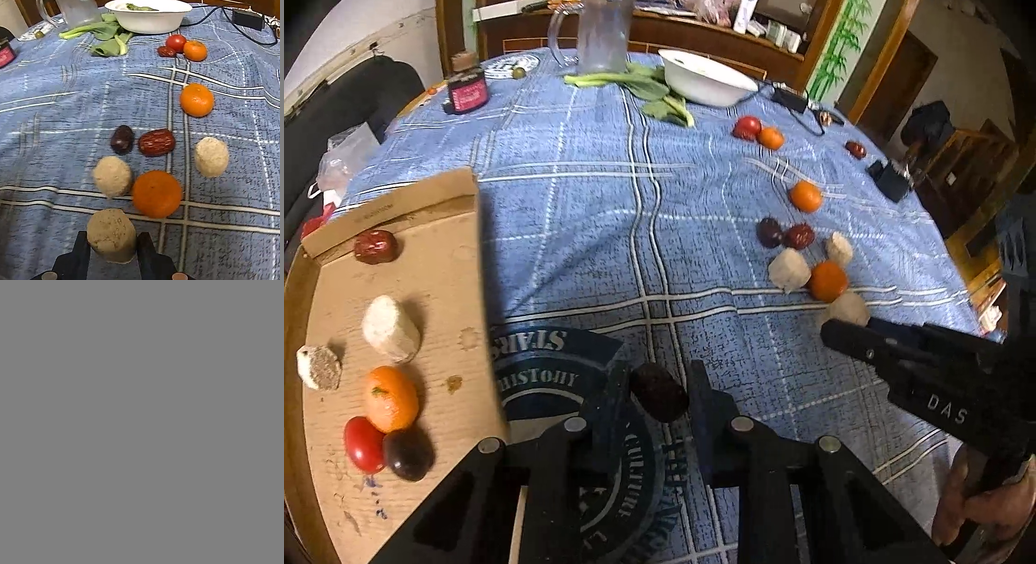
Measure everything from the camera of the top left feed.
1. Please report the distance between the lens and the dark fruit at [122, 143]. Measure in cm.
17.3 centimetres.
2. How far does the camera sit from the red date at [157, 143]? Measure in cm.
16.7 centimetres.
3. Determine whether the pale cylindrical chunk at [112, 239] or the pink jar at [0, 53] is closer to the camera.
The pale cylindrical chunk.
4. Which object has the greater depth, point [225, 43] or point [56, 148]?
Point [225, 43].
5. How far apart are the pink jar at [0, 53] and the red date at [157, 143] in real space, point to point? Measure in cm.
43.2 centimetres.
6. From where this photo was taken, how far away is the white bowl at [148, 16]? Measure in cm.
28.9 centimetres.
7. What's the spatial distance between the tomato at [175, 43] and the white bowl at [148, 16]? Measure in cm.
6.9 centimetres.
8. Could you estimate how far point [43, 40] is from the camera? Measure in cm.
43.4 centimetres.
